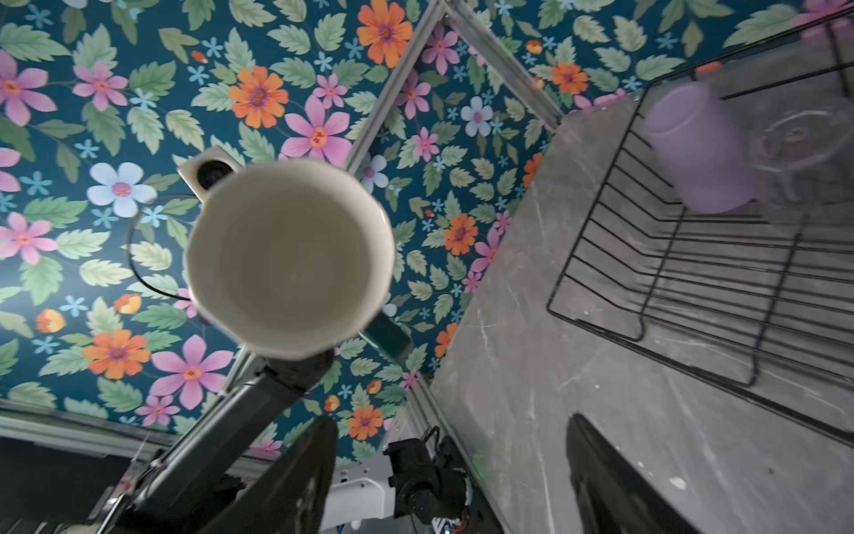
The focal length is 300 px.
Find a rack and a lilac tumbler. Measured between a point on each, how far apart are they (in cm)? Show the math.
Rack: at (748, 290), depth ≈ 32.3 cm
Lilac tumbler: at (698, 141), depth ≈ 30.2 cm
Offset across the image ≈ 16.0 cm
Depth offset = 32.3 - 30.2 = 2.1 cm
Total distance = √(offset across the image² + depth offset²) = √(16.0² + 2.1²) = 16.1 cm
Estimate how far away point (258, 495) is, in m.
0.06
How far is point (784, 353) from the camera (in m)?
0.28
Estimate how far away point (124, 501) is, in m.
0.29
